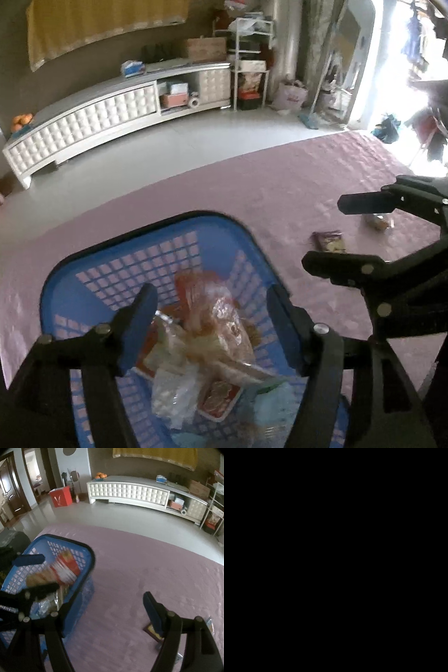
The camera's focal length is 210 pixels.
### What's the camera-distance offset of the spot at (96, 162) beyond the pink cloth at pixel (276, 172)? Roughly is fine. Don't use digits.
seventy-three centimetres

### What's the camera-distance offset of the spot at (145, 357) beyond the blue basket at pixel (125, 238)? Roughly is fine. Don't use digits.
four centimetres

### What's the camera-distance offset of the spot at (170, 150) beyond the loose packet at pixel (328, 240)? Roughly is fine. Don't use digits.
eighty-nine centimetres

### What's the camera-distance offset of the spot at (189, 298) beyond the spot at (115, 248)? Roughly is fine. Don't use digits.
three centimetres

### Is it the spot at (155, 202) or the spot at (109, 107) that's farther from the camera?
the spot at (109, 107)

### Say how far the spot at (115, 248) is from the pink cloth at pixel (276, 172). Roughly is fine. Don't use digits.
thirty-four centimetres

